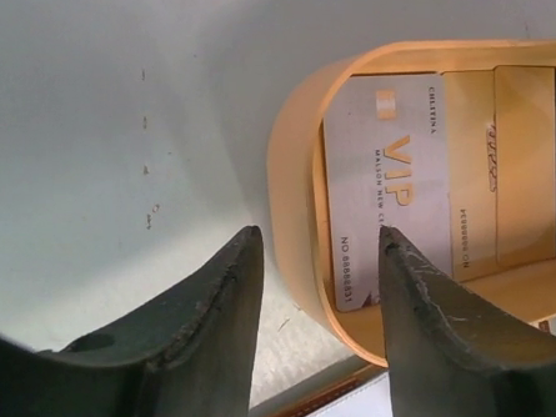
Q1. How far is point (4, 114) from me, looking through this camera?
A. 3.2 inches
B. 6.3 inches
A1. B.

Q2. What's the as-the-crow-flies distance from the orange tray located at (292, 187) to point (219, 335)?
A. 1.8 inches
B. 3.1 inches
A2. B.

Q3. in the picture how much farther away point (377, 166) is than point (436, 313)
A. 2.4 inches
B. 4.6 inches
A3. B.

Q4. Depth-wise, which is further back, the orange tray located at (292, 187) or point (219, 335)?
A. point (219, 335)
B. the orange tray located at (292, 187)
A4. B.

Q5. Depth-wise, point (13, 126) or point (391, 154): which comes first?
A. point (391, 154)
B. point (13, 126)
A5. B.

